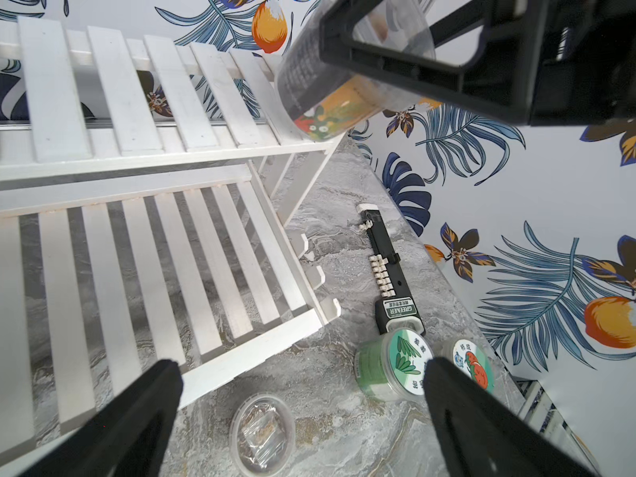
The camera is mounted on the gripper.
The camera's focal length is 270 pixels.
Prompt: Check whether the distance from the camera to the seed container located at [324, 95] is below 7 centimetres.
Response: nope

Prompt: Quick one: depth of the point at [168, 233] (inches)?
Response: 10.3 inches

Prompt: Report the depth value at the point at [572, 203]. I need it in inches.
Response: 19.1 inches

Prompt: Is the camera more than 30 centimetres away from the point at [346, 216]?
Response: yep

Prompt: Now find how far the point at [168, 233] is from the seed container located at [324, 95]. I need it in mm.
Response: 202 millimetres

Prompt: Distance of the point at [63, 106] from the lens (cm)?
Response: 12.0 centimetres

